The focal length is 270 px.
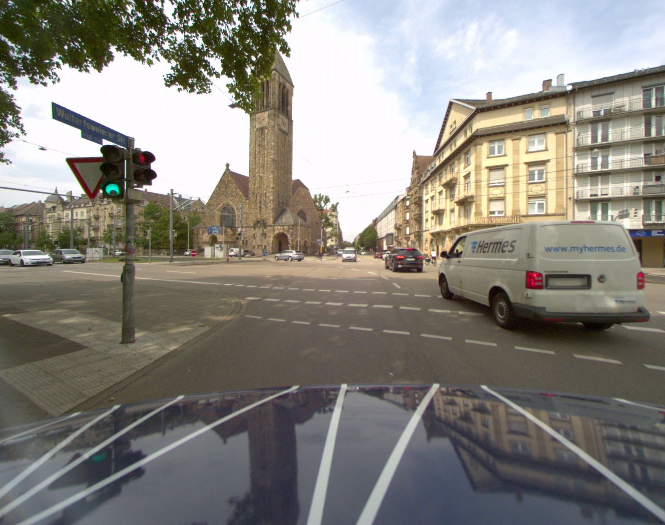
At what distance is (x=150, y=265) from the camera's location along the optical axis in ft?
84.8

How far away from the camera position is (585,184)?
88.4 ft

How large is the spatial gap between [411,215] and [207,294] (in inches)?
2363

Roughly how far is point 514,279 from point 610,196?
3391 cm

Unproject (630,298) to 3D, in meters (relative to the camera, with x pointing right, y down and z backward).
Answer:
(4.14, 0.49, -3.62)

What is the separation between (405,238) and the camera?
67.6 metres

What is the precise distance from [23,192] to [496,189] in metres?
42.0

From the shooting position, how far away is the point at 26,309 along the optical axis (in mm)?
7339

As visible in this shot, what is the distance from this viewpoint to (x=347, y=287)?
11.4m

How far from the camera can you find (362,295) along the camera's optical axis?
1038 cm

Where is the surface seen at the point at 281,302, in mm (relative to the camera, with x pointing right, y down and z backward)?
(-1586, 1260, -8763)

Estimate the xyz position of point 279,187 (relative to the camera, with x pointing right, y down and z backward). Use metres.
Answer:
(-11.74, -16.90, -60.80)

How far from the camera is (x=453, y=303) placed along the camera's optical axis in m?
7.21

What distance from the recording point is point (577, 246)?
3.74m

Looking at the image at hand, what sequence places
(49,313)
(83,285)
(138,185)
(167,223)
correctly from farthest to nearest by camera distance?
(167,223), (83,285), (49,313), (138,185)

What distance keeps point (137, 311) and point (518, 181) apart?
117 feet

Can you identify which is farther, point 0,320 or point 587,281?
point 0,320

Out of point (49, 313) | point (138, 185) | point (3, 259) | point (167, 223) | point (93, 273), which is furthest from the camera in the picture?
point (167, 223)

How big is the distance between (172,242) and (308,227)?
32.3 metres

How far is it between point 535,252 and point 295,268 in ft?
60.1

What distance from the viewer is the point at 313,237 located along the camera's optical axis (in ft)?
253

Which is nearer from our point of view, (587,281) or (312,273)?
(587,281)

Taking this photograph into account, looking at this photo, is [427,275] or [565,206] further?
[565,206]
